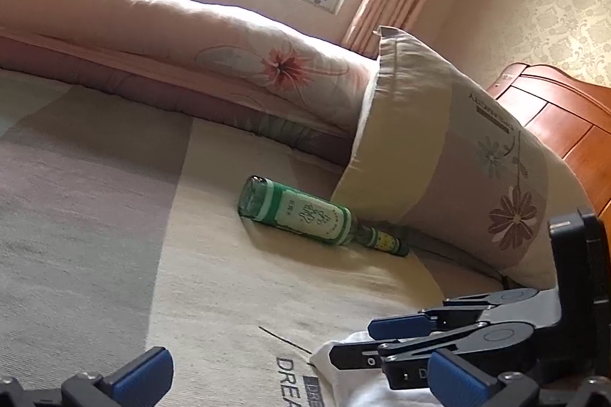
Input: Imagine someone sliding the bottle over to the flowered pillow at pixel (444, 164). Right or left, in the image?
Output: right
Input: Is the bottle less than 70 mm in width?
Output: yes
